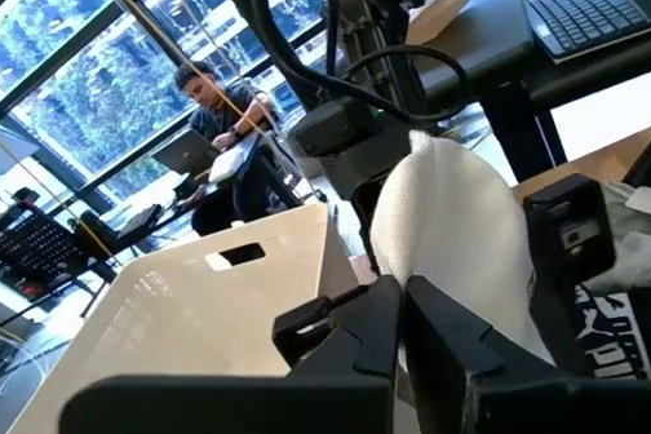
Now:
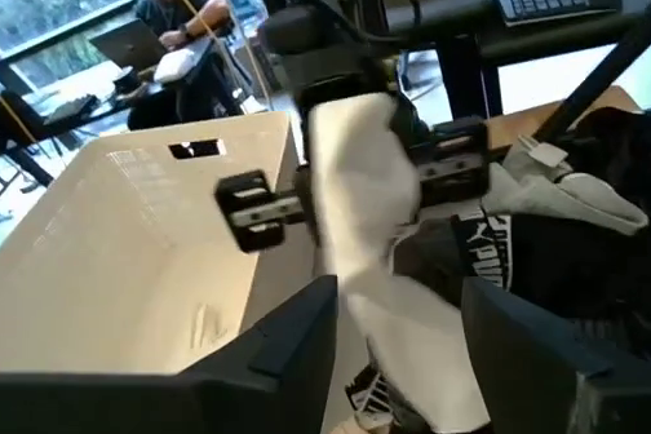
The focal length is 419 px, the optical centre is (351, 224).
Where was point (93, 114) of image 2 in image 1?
[159, 221]
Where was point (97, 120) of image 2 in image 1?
[164, 226]
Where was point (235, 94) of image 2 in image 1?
[286, 181]
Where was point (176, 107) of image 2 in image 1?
[233, 202]
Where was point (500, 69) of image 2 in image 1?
[553, 110]
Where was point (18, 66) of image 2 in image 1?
[106, 186]
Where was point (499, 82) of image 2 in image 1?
[555, 125]
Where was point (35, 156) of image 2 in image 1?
[114, 268]
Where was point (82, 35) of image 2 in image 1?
[149, 152]
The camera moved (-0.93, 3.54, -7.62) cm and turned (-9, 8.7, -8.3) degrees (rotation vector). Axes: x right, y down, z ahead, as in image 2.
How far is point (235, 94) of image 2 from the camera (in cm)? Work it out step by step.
Match in image 1: (286, 181)
Lens distortion: small
With the camera's turn undone = (286, 181) rotated by (9, -8.7, 8.3) degrees = (228, 96)
Parallax in x = 228 - 235 = -7 px, too small to triangulate
Depth by eye ≈ 223.9 cm
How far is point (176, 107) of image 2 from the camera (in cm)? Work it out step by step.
Match in image 1: (233, 202)
Lens distortion: small
With the camera's turn undone = (233, 202) rotated by (9, -8.7, 8.3) degrees = (167, 108)
Parallax in x = 167 - 176 = -9 px, too small to triangulate
Depth by eye ≈ 186.6 cm
